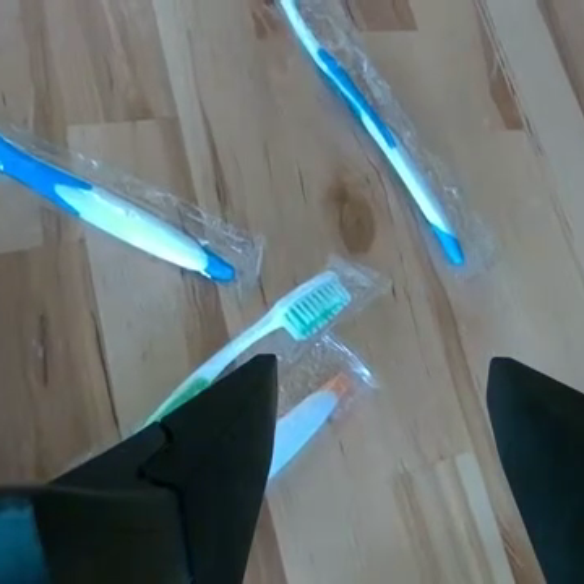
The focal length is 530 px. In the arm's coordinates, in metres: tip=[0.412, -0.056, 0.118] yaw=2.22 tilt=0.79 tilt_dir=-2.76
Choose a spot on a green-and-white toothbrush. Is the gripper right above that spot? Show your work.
Green-and-white toothbrush: pixel (263, 334)
Spot straight below the gripper: (305, 450)
Offset right in the picture ≈ -0.019 m
Offset up in the picture ≈ 0.042 m
Picture right, in the arm's axes = (cos(yaw), sin(yaw)) = (cos(2.22), sin(2.22)) = (-0.605, 0.797)
Picture up, in the arm's axes = (-sin(yaw), cos(yaw)) = (-0.797, -0.605)
Move = offset right × picture right + offset up × picture up = -0.019 × (-0.605, 0.797) + 0.042 × (-0.797, -0.605) = (-0.022, -0.041) m
Target = tip + move = (0.412, -0.056) + (-0.022, -0.041) = (0.390, -0.097) m
Length of the move = √((-0.022)² + (-0.041)²) = 0.047 m
Lined up (within 0.02 m)? 0.047 ≥ 0.02, so no
